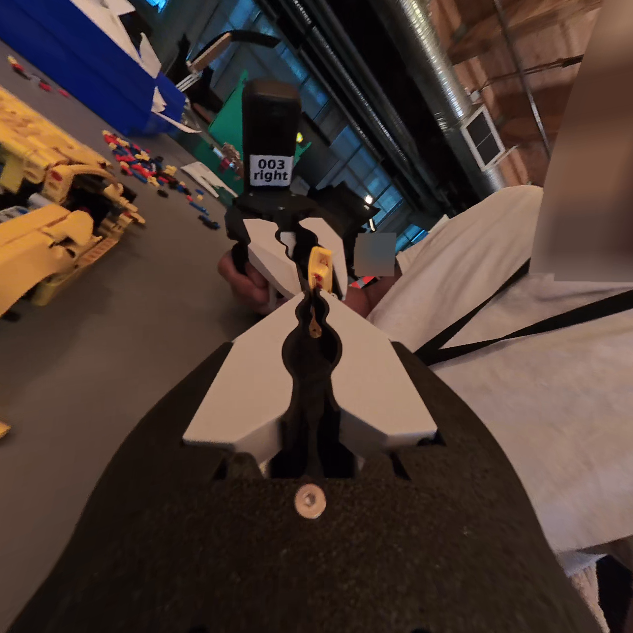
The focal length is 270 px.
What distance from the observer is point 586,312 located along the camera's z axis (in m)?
0.25

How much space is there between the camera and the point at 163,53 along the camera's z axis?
4.79 meters

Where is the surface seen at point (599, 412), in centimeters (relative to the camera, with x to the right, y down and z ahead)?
(23.5, 7.9, 22.0)

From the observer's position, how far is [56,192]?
14.7 centimetres

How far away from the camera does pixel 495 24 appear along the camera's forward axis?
264.0 centimetres

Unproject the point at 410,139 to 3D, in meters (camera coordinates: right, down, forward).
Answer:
(1.714, -3.203, 4.819)

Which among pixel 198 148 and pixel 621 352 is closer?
pixel 621 352

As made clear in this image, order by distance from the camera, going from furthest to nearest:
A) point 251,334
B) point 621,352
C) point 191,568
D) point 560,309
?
point 560,309 > point 621,352 > point 251,334 > point 191,568

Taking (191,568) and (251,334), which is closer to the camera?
(191,568)

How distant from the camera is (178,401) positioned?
73 mm

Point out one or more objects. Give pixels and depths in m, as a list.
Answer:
- part-built yellow car (51, 222): 0.138 m
- blue bin (68, 51): 0.368 m

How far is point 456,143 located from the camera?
3.58 m

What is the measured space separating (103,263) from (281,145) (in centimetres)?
17.3

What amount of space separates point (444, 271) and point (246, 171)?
28.5 cm

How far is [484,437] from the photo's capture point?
0.214ft

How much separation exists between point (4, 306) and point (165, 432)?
99 millimetres

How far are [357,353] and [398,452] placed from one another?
0.03 meters

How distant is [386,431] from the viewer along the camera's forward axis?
0.216 ft
